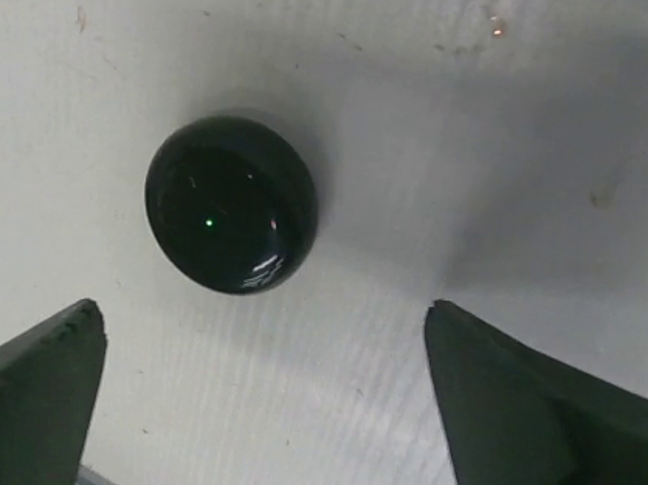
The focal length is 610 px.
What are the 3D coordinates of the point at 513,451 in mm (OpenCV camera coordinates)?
(31, 35, 103)

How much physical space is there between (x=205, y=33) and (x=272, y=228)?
2.18 inches

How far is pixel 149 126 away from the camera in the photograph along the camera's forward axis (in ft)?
0.572

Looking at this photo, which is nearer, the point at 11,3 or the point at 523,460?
the point at 523,460

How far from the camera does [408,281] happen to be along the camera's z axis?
0.535ft

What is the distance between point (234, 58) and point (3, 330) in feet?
0.538

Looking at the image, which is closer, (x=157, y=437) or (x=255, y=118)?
(x=255, y=118)

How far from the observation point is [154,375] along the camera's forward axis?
0.708 ft

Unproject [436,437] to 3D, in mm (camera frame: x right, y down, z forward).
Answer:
(33, 57, 179)

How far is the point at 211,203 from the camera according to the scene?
0.150 metres

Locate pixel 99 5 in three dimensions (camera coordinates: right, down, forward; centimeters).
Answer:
(-6.3, -6.7, 16.5)

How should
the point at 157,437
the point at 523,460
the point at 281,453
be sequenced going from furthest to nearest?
the point at 157,437 > the point at 281,453 > the point at 523,460

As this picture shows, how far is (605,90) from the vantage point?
129mm

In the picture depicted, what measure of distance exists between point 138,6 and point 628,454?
0.498 ft

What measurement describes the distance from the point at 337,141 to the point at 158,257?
0.075m

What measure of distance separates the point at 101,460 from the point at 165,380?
0.068 m

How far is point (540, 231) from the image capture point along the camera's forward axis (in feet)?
0.476

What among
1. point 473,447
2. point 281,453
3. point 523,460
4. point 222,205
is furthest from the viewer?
point 281,453

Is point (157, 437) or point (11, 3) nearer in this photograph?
point (11, 3)

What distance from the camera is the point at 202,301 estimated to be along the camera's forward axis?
0.193m

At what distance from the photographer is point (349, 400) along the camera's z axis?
18.6 cm

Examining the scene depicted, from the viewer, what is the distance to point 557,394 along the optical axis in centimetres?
9.1

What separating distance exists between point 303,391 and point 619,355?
90 mm
